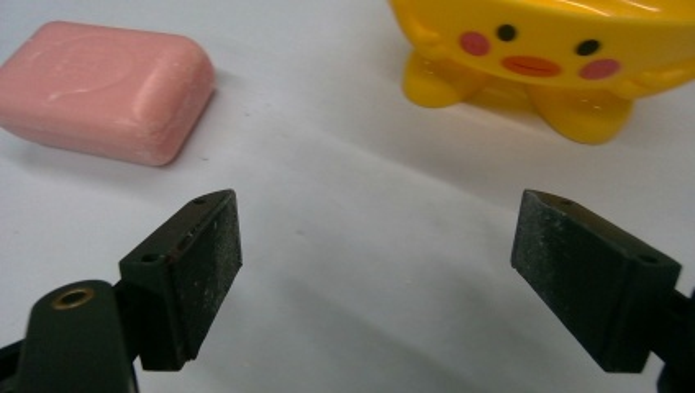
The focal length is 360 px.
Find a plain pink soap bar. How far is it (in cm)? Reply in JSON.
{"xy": [102, 90], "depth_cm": 13.3}
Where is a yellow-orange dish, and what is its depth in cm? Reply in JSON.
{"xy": [545, 49], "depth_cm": 9.9}
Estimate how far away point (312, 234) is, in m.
0.13
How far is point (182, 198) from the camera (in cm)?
13.9
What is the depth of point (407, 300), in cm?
11.6
